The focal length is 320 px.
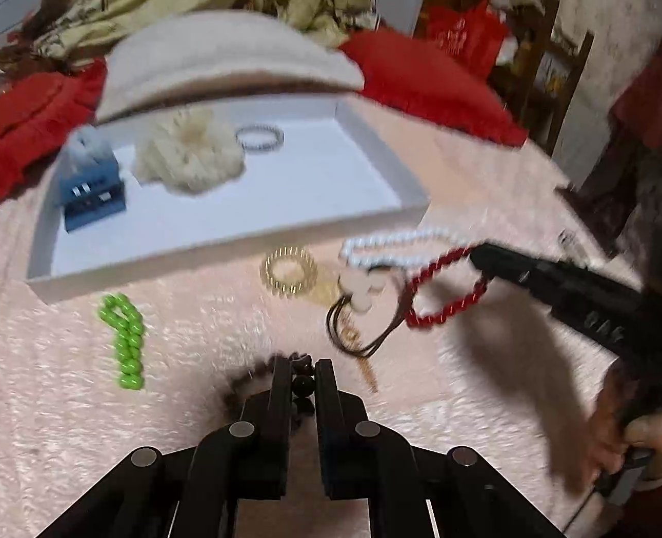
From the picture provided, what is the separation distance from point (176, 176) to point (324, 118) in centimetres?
22.1

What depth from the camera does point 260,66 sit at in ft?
1.150

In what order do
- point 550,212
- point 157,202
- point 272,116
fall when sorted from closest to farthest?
point 157,202, point 272,116, point 550,212

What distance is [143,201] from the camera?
242 mm

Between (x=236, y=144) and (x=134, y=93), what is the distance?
201 millimetres

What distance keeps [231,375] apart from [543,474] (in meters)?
0.248

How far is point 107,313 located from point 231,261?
9.9 centimetres

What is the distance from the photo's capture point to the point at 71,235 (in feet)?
0.677

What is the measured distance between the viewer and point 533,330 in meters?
0.246

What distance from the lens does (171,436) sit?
145 millimetres

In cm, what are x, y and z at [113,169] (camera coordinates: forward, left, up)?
(22.7, 19.4, 9.6)

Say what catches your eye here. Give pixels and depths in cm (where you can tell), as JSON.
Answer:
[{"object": "gold coil ring", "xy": [289, 271]}, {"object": "green bead strand", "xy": [128, 337]}, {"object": "pale charm", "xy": [359, 287], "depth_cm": 22.8}, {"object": "dark bead bracelet", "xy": [303, 385]}]

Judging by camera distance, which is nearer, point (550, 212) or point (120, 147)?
point (120, 147)

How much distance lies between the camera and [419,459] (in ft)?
0.216

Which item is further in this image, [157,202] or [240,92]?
[240,92]

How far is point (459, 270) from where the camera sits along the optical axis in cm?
26.8

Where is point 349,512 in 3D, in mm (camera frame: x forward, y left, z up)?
(139, -14, -135)

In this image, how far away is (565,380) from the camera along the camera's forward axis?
0.220 m
